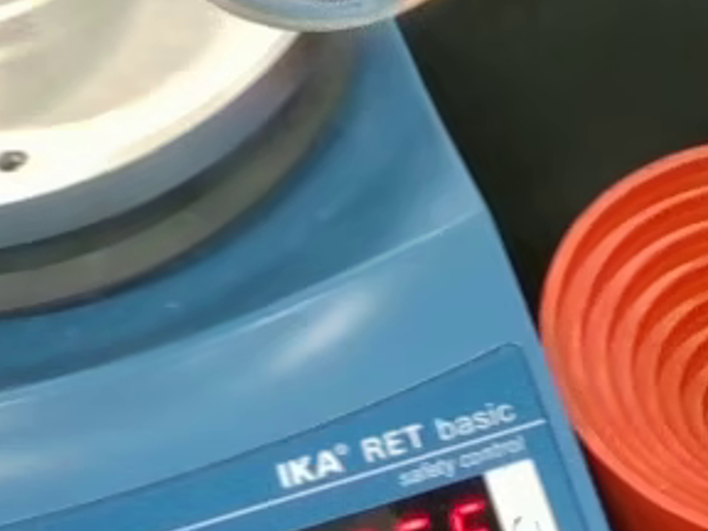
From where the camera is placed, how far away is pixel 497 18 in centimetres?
40.2

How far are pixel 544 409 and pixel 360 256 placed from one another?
4.5cm

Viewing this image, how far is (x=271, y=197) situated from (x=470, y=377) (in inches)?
2.15

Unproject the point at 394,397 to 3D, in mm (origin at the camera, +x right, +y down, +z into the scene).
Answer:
(7, 23, 265)

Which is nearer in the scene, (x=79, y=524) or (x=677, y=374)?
(x=79, y=524)

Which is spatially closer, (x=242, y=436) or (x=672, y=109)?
(x=242, y=436)

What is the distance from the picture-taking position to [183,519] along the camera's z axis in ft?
0.848

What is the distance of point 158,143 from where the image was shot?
258 mm

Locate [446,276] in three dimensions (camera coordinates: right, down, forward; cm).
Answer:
(1.7, 0.2, 27.4)

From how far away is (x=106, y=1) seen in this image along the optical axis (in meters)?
0.275

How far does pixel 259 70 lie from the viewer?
0.266 metres

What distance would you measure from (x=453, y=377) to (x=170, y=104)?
0.069 m

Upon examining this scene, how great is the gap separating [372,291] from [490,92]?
125 millimetres

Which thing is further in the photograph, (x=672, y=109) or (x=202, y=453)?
(x=672, y=109)

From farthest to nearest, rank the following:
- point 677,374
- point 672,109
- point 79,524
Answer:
point 672,109
point 677,374
point 79,524

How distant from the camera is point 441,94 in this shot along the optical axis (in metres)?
0.386

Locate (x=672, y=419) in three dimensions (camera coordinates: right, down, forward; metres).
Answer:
(0.062, 0.030, 0.292)

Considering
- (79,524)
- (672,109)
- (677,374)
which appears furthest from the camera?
(672,109)

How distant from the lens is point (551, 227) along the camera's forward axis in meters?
0.356

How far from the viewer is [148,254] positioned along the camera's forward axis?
274 mm

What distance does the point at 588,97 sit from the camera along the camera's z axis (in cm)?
38.2

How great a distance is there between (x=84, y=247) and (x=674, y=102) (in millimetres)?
173
